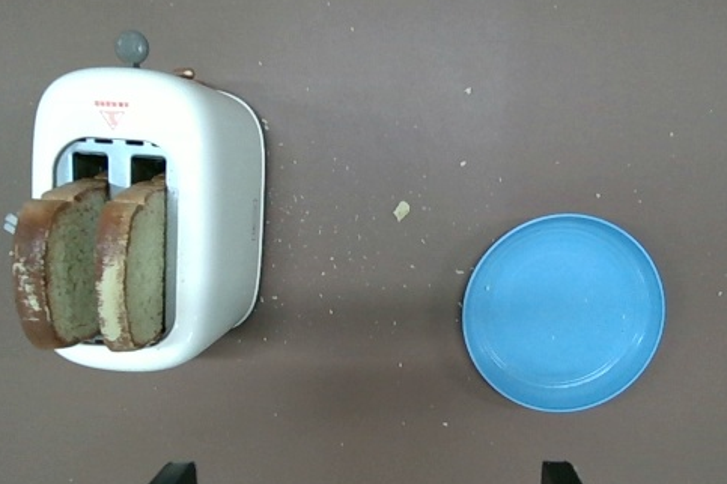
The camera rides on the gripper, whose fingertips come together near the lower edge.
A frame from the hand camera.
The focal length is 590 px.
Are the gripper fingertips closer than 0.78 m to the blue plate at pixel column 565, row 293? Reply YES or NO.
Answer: YES.
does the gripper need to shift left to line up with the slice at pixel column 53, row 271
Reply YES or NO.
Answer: YES.
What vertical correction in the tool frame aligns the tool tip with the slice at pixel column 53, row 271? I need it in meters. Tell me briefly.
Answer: Just 0.035 m up.
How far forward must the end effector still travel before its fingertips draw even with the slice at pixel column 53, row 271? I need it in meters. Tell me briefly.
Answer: Looks like 0.193 m.
